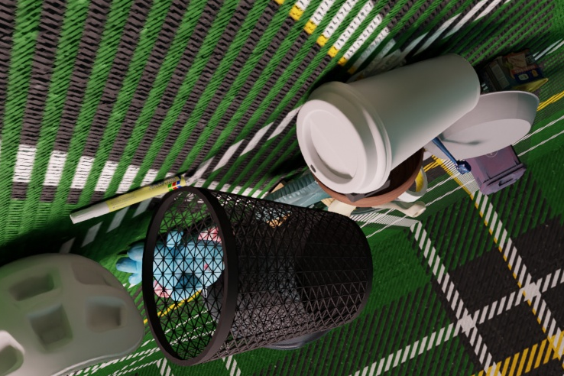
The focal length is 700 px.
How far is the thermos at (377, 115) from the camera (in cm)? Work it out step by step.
Opposite edges: (296, 138), (480, 94)
True size parallel to the image plane ≈ 22.6 cm
Size in pixels = √((480 − 296)² + (138 − 94)²) = 189 px
Depth = focal length × true size ÷ size in pixels = 700 × 22.6 ÷ 189 = 83.7 cm
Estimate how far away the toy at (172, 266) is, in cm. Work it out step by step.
Opposite edges: (116, 265), (224, 265)
True size parallel to the image plane ≈ 17.1 cm
Size in pixels = 224 − 116 = 108 px
Depth = focal length × true size ÷ size in pixels = 700 × 17.1 ÷ 108 = 110.8 cm
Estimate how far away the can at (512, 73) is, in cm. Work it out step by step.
Opposite edges: (477, 71), (543, 71)
True size parallel to the image plane ≈ 10.2 cm
Size in pixels = 543 − 477 = 66 px
Depth = focal length × true size ÷ size in pixels = 700 × 10.2 ÷ 66 = 108.2 cm
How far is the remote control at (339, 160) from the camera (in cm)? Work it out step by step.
Opposite edges: (302, 154), (392, 154)
True size parallel to the image plane ≈ 11.3 cm
Size in pixels = 392 − 302 = 90 px
Depth = focal length × true size ÷ size in pixels = 700 × 11.3 ÷ 90 = 87.9 cm
